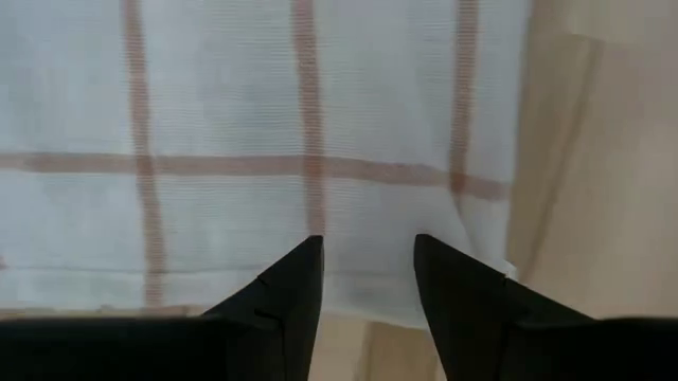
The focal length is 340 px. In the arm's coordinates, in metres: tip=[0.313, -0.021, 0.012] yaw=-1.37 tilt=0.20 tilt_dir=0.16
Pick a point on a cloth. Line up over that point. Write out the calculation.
Cloth: pixel (227, 127)
Spot straight below the gripper: (368, 237)
Offset right in the image ≈ -0.050 m
Offset up in the image ≈ 0.041 m
Image right, in the arm's axes = (cos(yaw), sin(yaw)) = (cos(-1.37), sin(-1.37)) = (0.199, -0.980)
Image up, in the arm's axes = (-sin(yaw), cos(yaw)) = (0.980, 0.199)
Move = offset right × image right + offset up × image up = -0.050 × (0.199, -0.980) + 0.041 × (0.980, 0.199) = (0.030, 0.057) m
Goal = tip + move = (0.313, -0.021) + (0.030, 0.057) = (0.343, 0.036) m
Length of the move = √(0.030² + 0.057²) = 0.064 m
Lined up before the move (within 0.02 m)? 0.064 ≥ 0.02, so no
